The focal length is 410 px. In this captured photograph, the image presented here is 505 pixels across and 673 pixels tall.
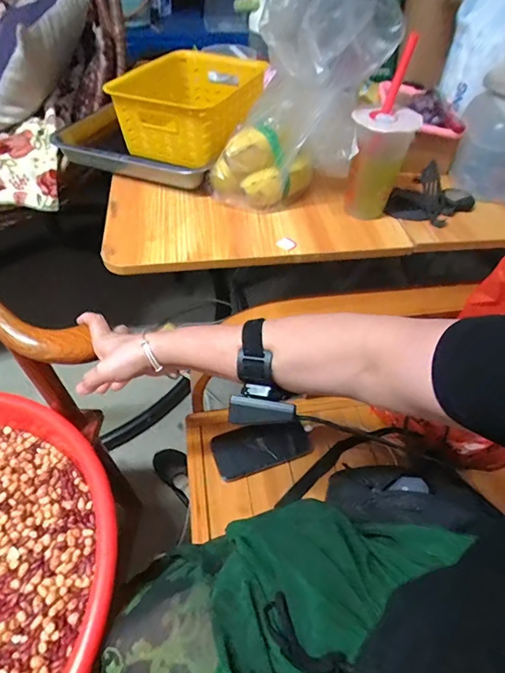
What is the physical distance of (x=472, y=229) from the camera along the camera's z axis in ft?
1.964

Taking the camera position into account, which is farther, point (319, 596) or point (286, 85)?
point (286, 85)

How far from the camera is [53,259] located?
1.681 meters

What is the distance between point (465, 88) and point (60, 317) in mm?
1675

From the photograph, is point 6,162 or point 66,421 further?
point 6,162

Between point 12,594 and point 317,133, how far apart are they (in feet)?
2.319

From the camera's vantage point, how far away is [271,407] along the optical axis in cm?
42.2

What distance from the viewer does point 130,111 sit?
658 mm

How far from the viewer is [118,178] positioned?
2.187ft

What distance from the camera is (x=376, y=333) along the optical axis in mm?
367

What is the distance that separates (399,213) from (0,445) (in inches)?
27.33

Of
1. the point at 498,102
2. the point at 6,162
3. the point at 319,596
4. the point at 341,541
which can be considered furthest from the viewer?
the point at 6,162

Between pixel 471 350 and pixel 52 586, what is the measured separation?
0.526 meters

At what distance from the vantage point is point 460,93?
74.5 cm

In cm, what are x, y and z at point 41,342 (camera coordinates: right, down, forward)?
(-24.7, 0.7, 47.9)

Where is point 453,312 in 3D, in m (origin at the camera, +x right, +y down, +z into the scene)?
(0.311, -0.037, 0.632)

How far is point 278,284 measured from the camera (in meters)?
1.319

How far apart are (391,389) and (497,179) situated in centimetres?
52.9

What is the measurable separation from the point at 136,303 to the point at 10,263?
0.520 meters

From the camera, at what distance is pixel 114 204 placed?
24.33 inches

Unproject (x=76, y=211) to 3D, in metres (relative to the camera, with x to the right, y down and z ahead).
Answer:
(-0.669, -0.477, 1.555)

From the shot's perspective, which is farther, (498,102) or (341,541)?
(498,102)

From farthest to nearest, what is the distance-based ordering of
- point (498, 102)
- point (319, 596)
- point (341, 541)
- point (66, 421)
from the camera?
point (498, 102)
point (66, 421)
point (341, 541)
point (319, 596)
